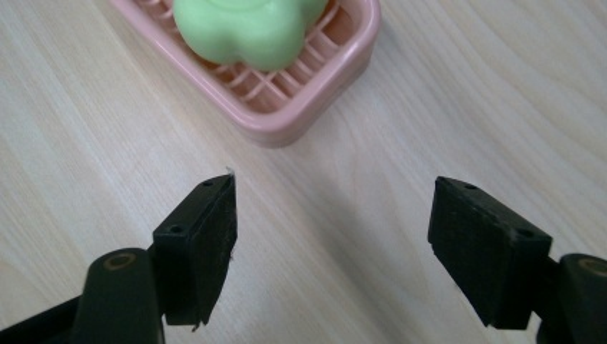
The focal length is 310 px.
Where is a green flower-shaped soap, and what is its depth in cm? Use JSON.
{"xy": [249, 32], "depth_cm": 11.6}
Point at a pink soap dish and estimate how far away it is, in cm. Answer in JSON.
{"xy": [272, 102], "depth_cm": 15.8}
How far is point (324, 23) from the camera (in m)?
0.15
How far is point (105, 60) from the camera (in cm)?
16.9
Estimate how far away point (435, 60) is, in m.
0.17
